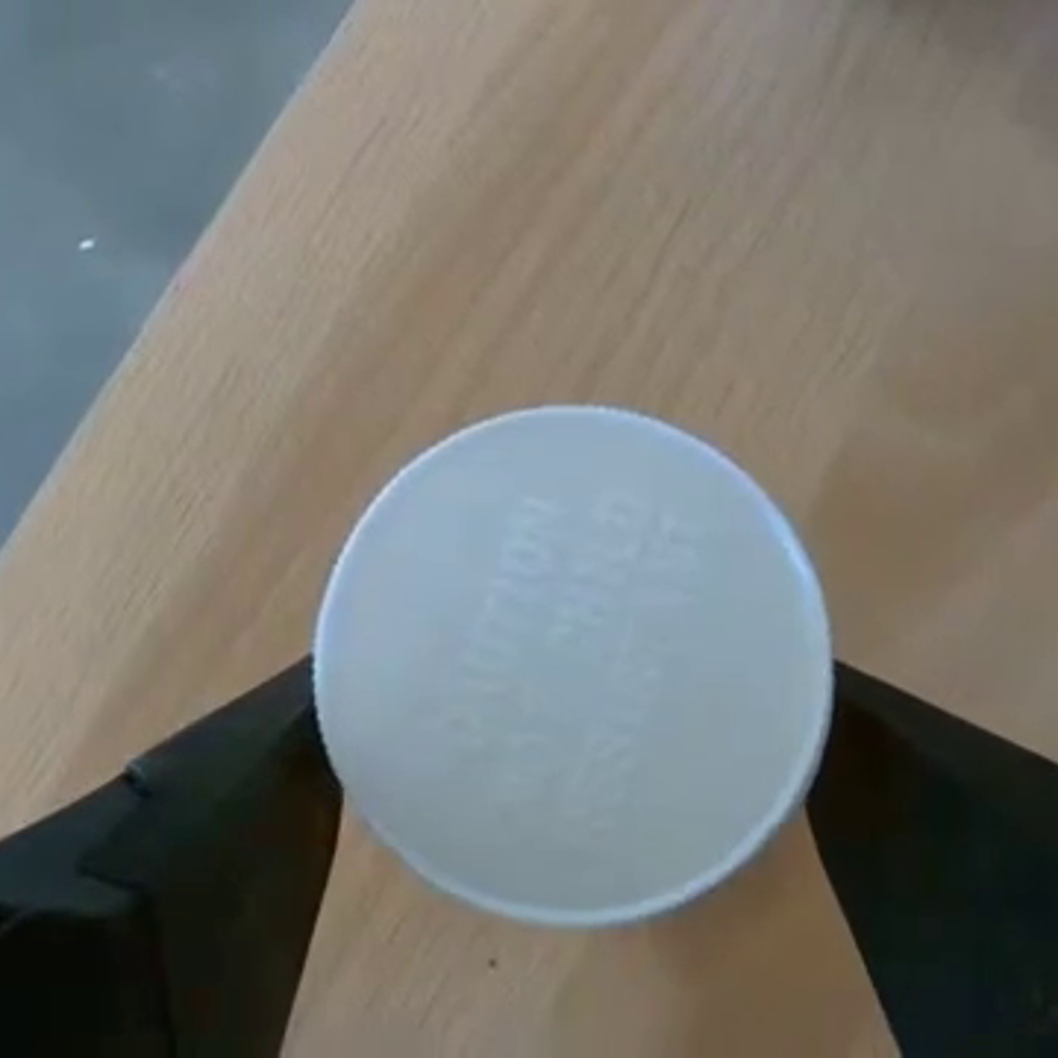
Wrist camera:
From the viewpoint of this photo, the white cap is 8 cm away.
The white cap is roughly 4 cm across.
